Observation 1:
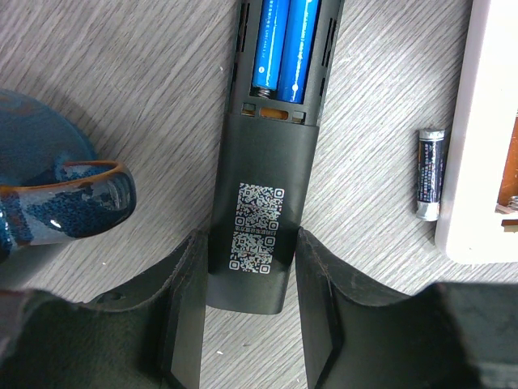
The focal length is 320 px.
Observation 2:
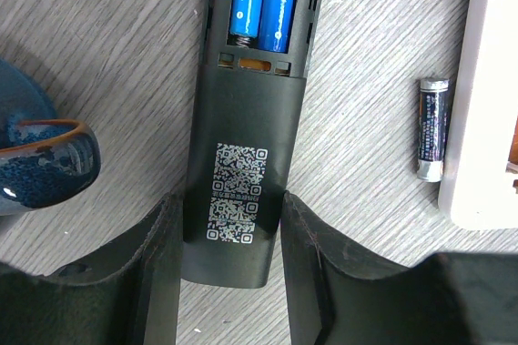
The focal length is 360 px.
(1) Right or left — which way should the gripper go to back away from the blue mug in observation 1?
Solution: right
